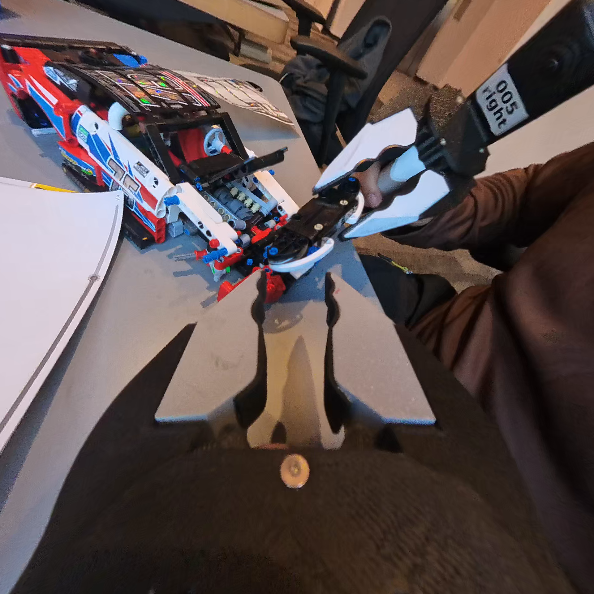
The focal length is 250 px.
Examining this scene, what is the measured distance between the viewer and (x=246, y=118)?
0.36 m

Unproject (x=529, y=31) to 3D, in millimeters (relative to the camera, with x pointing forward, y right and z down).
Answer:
(1962, 1830, -2093)

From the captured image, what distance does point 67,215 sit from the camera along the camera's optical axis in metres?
0.18

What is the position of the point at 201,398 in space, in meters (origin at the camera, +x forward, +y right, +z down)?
(0.067, -0.026, 0.028)

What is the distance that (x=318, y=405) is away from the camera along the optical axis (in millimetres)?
170

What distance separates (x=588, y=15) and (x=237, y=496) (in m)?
0.26

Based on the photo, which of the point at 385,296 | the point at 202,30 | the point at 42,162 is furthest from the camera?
the point at 202,30

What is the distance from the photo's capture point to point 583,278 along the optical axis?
19.6 cm

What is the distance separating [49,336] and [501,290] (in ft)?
1.18

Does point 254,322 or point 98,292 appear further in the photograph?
point 98,292

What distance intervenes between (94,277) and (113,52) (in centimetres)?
23.5

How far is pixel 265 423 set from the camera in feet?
0.50

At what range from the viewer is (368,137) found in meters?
0.18

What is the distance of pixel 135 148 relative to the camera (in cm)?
17.4

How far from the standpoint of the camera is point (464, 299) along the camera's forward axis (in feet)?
0.99

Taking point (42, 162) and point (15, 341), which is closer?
point (15, 341)

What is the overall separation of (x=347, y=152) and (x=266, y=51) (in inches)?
20.72
